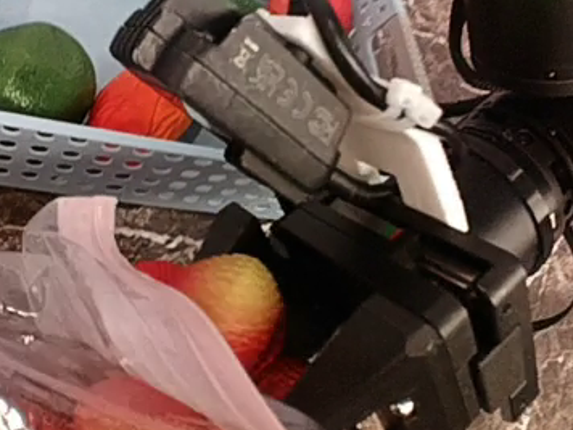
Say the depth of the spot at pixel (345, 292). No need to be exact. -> Relative to the camera, the spot at pixel (345, 292) sits at a depth of 0.14 m.
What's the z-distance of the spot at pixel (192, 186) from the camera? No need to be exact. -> From the viewpoint of this photo, the spot at pixel (192, 186) is 0.28 m away.
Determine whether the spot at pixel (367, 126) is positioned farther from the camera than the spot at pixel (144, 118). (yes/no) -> no
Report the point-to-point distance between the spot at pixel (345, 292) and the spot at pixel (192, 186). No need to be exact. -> The real-world distance between the spot at pixel (345, 292) and the spot at pixel (192, 186) is approximately 0.15 m.
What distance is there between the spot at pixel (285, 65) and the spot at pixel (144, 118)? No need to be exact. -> The direct distance between the spot at pixel (285, 65) and the spot at pixel (144, 118) works out to 0.17 m.
